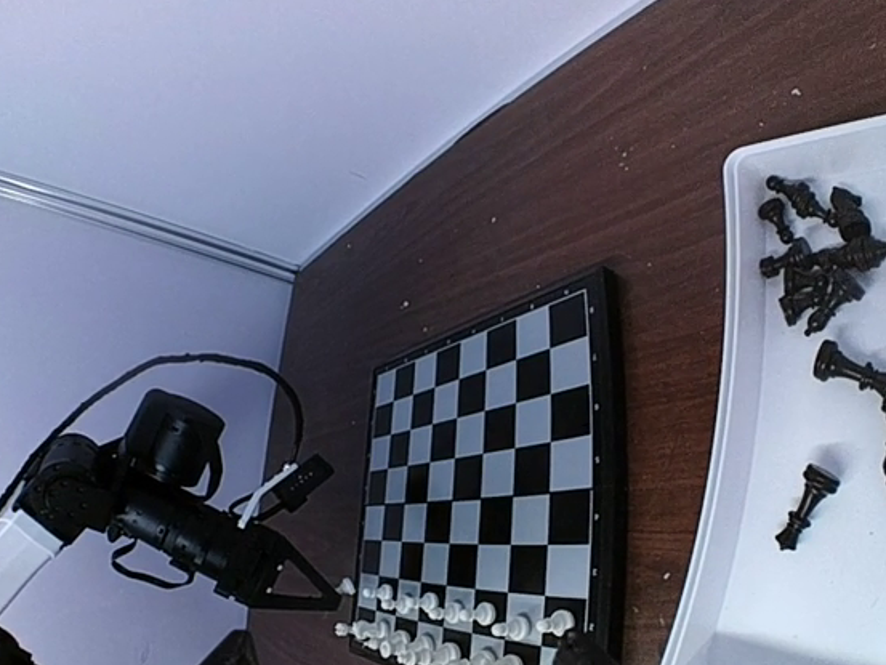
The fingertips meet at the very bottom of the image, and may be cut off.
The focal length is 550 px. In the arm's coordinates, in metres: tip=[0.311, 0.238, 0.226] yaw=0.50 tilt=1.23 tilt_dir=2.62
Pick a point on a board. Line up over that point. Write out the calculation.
Board: pixel (494, 479)
Where the gripper would land: (783, 607)
Gap right in the picture ≈ -0.172 m
Gap up in the picture ≈ 0.118 m
Picture right, in the arm's axes = (cos(yaw), sin(yaw)) = (cos(0.50), sin(0.50)) = (0.878, 0.479)
Picture up, in the arm's axes = (-sin(yaw), cos(yaw)) = (-0.479, 0.878)
Move = gap right × picture right + gap up × picture up = -0.172 × (0.878, 0.479) + 0.118 × (-0.479, 0.878) = (-0.208, 0.021) m
Goal = tip + move = (0.311, 0.238) + (-0.208, 0.021) = (0.103, 0.259) m
Length of the move = √((-0.208)² + 0.021²) = 0.209 m
Already lined up (within 0.02 m)? 0.209 ≥ 0.02, so no
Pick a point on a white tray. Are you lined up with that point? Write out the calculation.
White tray: pixel (785, 638)
Where the gripper would land: (783, 607)
Gap right in the picture ≈ -0.001 m
Gap up in the picture ≈ -0.015 m
Picture right, in the arm's axes = (cos(yaw), sin(yaw)) = (cos(0.50), sin(0.50)) = (0.878, 0.479)
Picture up, in the arm's axes = (-sin(yaw), cos(yaw)) = (-0.479, 0.878)
Move = gap right × picture right + gap up × picture up = -0.001 × (0.878, 0.479) + (-0.015) × (-0.479, 0.878) = (0.006, -0.014) m
Goal = tip + move = (0.311, 0.238) + (0.006, -0.014) = (0.317, 0.224) m
Length of the move = √(0.006² + (-0.014)²) = 0.015 m
Lined up (within 0.02 m)? 0.015 < 0.02, so yes
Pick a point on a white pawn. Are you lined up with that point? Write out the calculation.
White pawn: pixel (558, 624)
Where the gripper would land: (783, 607)
Gap right in the picture ≈ -0.126 m
Gap up in the picture ≈ 0.014 m, after correcting for the viewing angle (in raw pixels, the point is below the landing spot)
Picture right, in the arm's axes = (cos(yaw), sin(yaw)) = (cos(0.50), sin(0.50)) = (0.878, 0.479)
Picture up, in the arm's axes = (-sin(yaw), cos(yaw)) = (-0.479, 0.878)
Move = gap right × picture right + gap up × picture up = -0.126 × (0.878, 0.479) + 0.014 × (-0.479, 0.878) = (-0.117, -0.048) m
Goal = tip + move = (0.311, 0.238) + (-0.117, -0.048) = (0.194, 0.190) m
Length of the move = √((-0.117)² + (-0.048)²) = 0.126 m
Lined up (within 0.02 m)? 0.126 ≥ 0.02, so no
